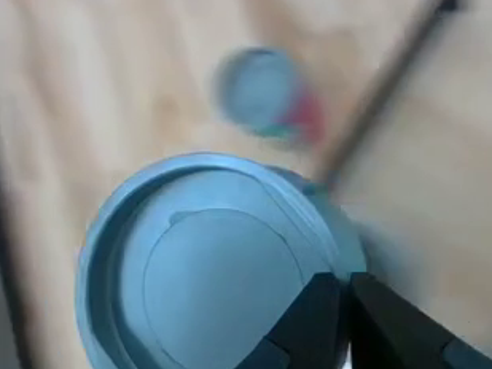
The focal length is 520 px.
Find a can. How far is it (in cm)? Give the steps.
Pixel: (204, 274)
Edges: (86, 352), (295, 183)
Size in pixels = sqrt((295 - 86)^2 + (352 - 183)^2) = 269 px
Real size ≈ 6.5 cm
Distance from the camera = focal length * real size / size in pixels = 520 * 6.5 / 269 = 12.6 cm
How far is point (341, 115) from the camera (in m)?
0.455
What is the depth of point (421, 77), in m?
0.288
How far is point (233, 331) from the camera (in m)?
0.122
